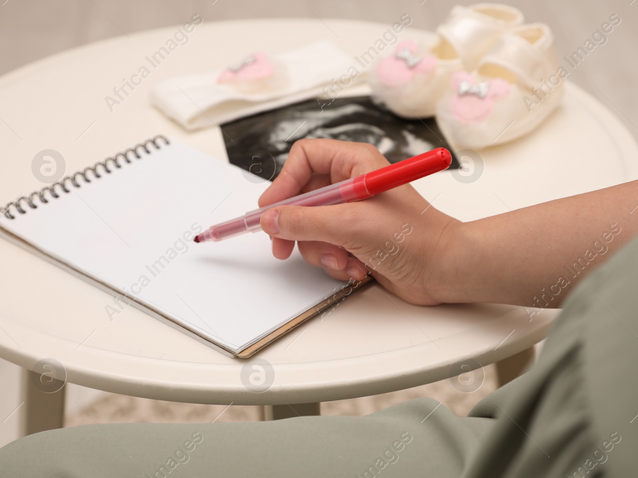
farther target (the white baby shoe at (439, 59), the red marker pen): white baby shoe
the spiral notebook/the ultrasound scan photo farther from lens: ultrasound scan photo
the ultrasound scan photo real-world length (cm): 14.2
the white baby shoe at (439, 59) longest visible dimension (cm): 11.0
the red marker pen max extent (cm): 14.0
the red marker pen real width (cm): 1.1
